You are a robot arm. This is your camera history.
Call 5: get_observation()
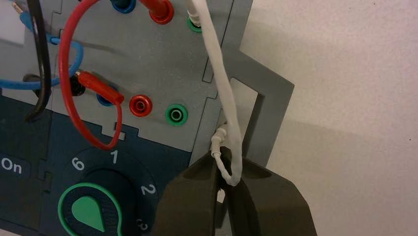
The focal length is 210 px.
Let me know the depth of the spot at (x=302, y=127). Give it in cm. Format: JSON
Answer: {"estimate_cm": 18.0}
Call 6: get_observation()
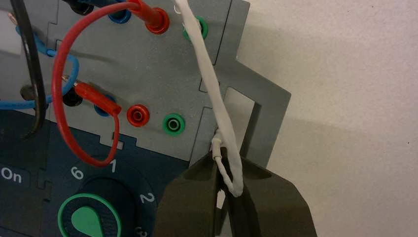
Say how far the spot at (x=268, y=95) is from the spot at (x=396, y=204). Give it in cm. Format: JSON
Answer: {"estimate_cm": 17.0}
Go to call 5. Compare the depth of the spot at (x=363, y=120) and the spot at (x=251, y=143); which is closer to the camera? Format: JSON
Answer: {"estimate": "spot at (x=251, y=143)"}
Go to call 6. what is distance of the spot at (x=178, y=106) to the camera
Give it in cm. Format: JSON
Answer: {"estimate_cm": 12.2}
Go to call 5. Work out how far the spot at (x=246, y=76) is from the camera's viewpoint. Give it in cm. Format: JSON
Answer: {"estimate_cm": 11.5}
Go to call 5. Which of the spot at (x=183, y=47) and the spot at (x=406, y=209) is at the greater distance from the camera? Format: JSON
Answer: {"estimate": "spot at (x=406, y=209)"}
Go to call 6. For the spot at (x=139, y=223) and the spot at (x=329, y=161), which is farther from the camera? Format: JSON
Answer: {"estimate": "spot at (x=329, y=161)"}
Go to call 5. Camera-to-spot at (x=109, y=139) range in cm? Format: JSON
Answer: {"estimate_cm": 13.5}
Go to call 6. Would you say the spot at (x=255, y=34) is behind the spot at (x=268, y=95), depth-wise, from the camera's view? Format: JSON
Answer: {"estimate": true}
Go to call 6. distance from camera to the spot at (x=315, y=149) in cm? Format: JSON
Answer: {"estimate_cm": 18.0}
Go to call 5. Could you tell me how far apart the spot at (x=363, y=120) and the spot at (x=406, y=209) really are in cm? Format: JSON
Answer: {"estimate_cm": 8.9}
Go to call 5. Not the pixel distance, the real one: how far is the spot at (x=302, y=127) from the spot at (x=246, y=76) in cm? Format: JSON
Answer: {"estimate_cm": 9.4}
